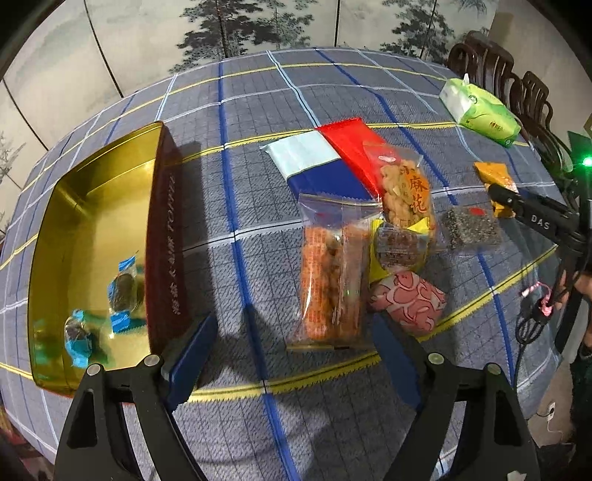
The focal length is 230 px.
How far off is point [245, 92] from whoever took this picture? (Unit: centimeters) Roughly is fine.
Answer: 26cm
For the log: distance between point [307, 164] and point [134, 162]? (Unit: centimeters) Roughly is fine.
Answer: 20cm
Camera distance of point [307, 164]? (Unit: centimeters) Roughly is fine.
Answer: 18cm
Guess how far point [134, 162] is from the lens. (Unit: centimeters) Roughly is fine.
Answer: 20cm
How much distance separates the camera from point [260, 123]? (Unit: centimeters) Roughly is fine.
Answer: 23cm
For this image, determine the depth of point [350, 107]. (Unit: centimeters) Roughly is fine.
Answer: 24cm
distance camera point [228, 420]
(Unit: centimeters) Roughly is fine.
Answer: 11cm
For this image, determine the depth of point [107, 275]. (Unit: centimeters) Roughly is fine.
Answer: 16cm
